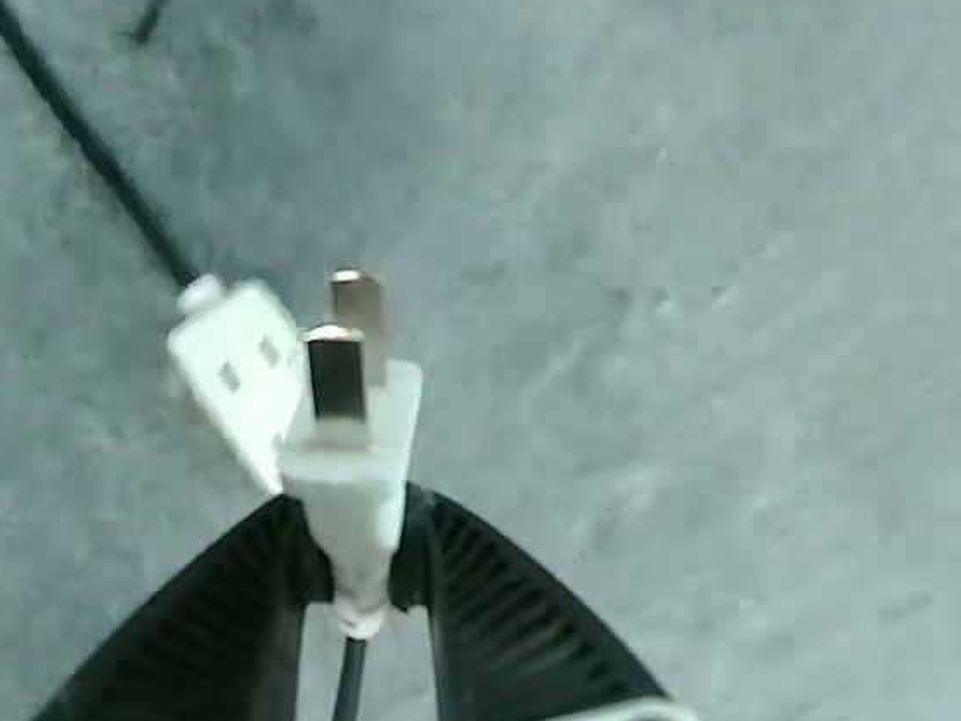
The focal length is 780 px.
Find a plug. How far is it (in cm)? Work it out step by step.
Location: (350, 435)
Endpoints: (285, 444), (409, 462)
Size in pixels = √((409 − 285)² + (462 − 444)²) = 125 px
Actual size ≈ 1.6 cm
Depth = focal length × actual size / size in pixels = 780 × 1.6 / 125 = 10.0 cm
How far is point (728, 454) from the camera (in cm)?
24.9
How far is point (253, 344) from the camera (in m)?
0.197
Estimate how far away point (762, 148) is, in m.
0.259
